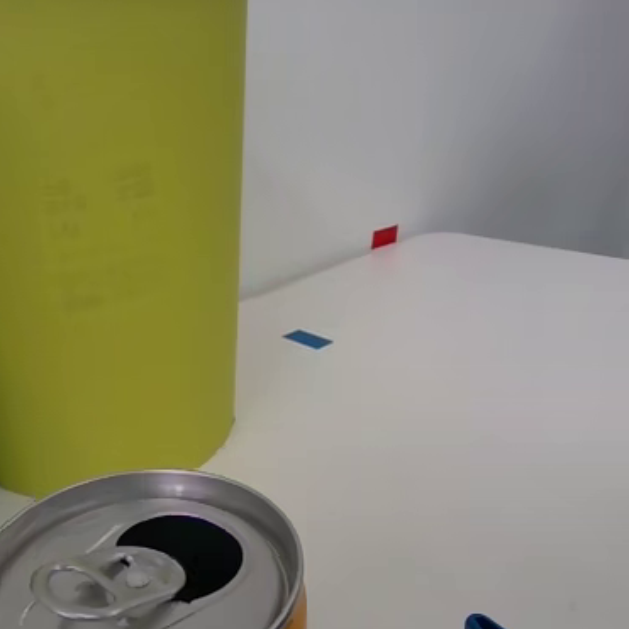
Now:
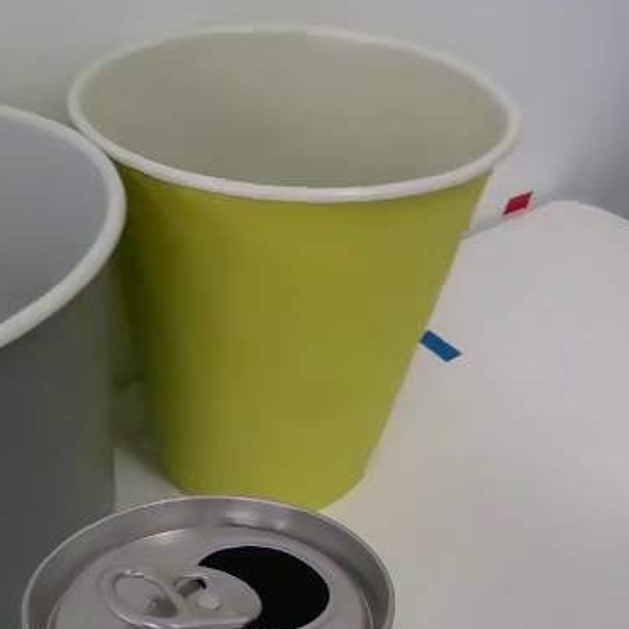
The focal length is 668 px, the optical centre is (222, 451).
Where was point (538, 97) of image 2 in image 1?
[369, 123]
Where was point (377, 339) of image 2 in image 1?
[150, 204]
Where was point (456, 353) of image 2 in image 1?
[326, 341]
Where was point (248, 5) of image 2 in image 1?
out of view
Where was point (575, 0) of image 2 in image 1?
[376, 30]
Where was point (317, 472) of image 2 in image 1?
[141, 417]
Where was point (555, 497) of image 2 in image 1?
[442, 439]
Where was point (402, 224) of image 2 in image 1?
[116, 14]
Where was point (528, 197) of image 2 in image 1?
[394, 231]
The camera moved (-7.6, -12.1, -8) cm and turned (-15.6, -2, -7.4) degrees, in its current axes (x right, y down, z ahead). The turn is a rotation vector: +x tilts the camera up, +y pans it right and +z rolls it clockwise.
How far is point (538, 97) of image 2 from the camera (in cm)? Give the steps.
Same point in image 1: (369, 123)
Lens distortion: small
Without the rotation = (369, 123) rotated by (15.6, 2, 7.4) degrees = (489, -120)
Shift in y = -120 - 97 = -217 px
Pixels from centre = -120 - 451 = -571 px
Depth = (focal length * move down - pixels from centre * move ahead) / shift = (668 * (-12.1) - (-571) * (-8)) / (-217) = (-8082.8 - 4568) / (-217) = -12650.8 / (-217) = 58.3 cm
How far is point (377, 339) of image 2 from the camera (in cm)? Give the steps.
Same point in image 1: (150, 204)
Lens distortion: small
Without the rotation = (150, 204) rotated by (15.6, 2, 7.4) degrees = (214, -38)
Shift in y = -38 - 339 = -377 px
Pixels from centre = -38 - 451 = -489 px
Depth = (focal length * move down - pixels from centre * move ahead) / shift = (668 * (-12.1) - (-489) * (-8)) / (-377) = (-8082.8 - 3912) / (-377) = -11994.8 / (-377) = 31.8 cm
